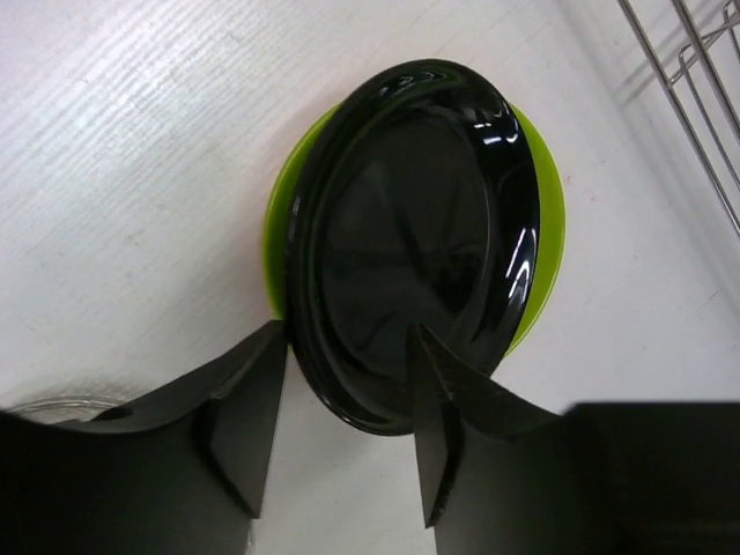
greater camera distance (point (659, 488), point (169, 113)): Point (169, 113).
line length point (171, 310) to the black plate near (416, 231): 11.6 cm.
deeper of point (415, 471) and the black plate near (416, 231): Point (415, 471).
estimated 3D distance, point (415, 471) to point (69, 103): 25.2 cm.
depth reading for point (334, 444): 24.9 cm.
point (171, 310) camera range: 20.6 cm.
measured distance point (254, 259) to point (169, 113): 7.1 cm.
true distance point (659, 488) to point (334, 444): 23.4 cm.
